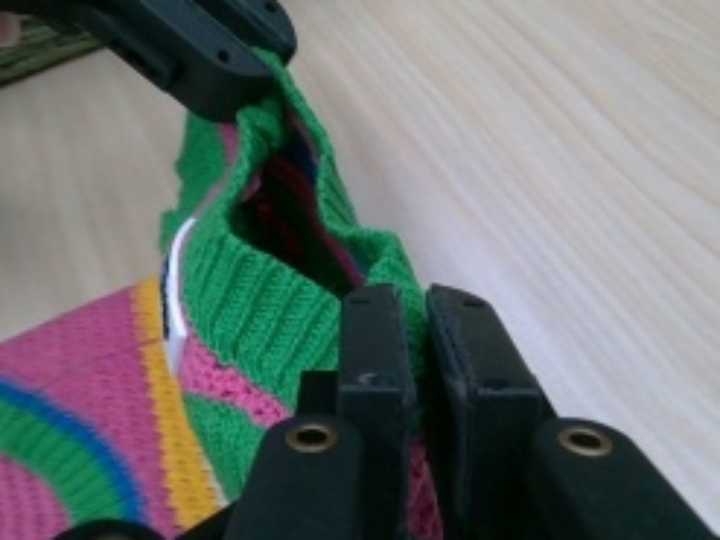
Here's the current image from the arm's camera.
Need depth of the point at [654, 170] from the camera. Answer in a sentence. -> The camera sees the point at [654, 170] at a depth of 25.7 centimeters.
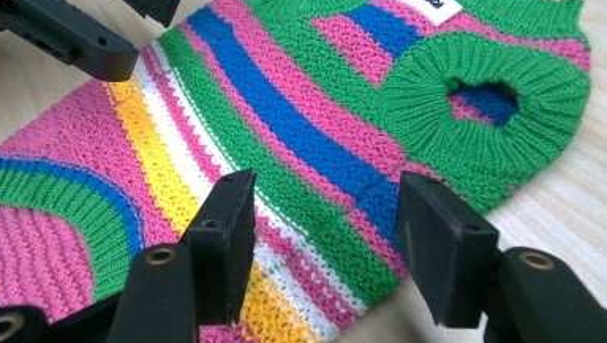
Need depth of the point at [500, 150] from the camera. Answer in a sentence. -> The camera sees the point at [500, 150] at a depth of 11.7 centimeters.
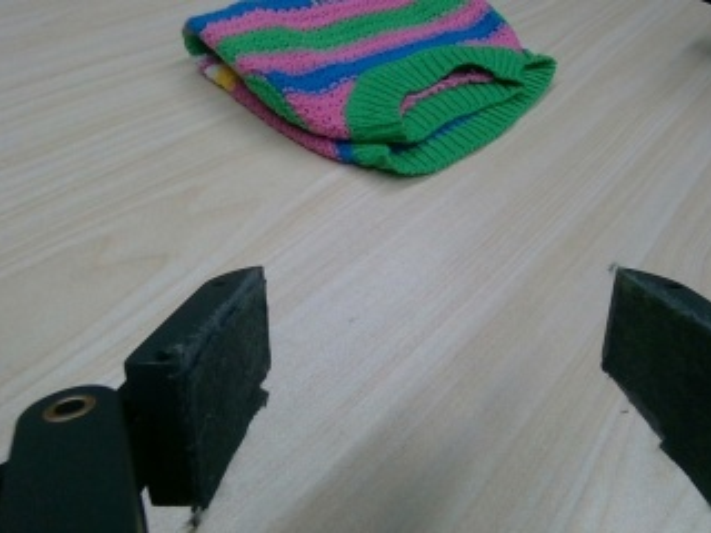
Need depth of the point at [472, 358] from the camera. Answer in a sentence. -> The camera sees the point at [472, 358] at a depth of 15.9 centimeters.
